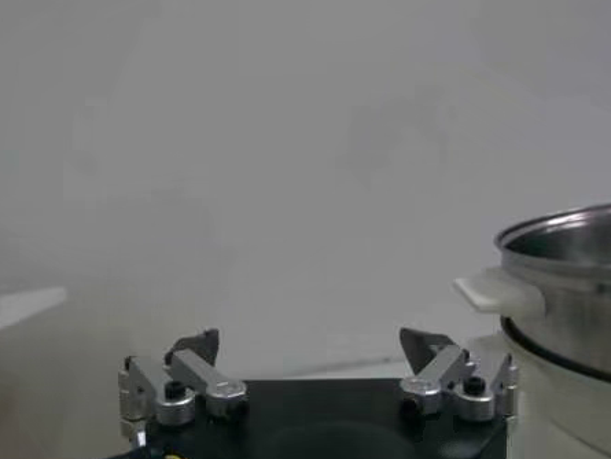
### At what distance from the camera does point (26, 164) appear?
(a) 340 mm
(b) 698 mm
(b)

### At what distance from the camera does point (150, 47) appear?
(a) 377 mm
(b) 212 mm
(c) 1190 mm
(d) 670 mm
(d)

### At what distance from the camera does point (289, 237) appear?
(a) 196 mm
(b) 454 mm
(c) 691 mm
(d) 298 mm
(c)

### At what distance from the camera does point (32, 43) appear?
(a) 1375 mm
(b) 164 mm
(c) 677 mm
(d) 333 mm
(c)

